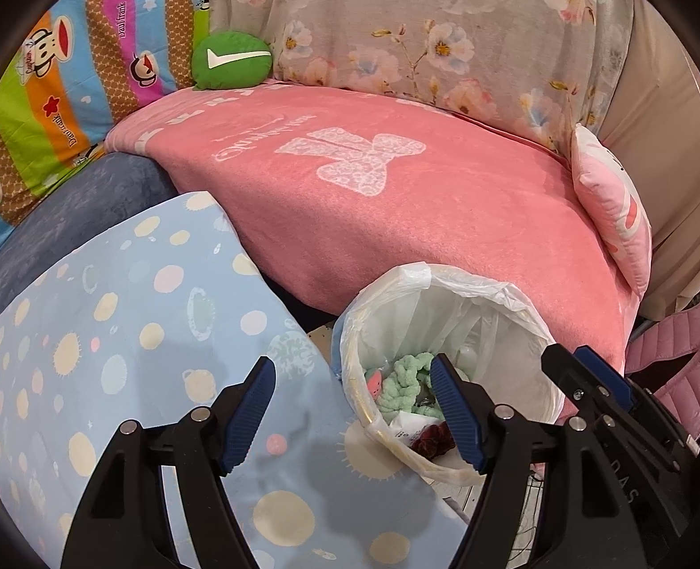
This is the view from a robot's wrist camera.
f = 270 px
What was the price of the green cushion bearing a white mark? The photo does not show what the green cushion cost.
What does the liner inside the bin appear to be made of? The liner appears to be made of thin plastic.
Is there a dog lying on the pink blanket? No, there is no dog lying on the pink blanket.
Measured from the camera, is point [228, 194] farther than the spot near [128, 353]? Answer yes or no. Yes
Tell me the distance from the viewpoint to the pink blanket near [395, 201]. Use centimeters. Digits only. 36.9
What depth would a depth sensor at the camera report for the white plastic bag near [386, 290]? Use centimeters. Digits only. 29.6
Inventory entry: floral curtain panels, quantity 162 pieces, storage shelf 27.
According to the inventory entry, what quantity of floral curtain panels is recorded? 162 pieces
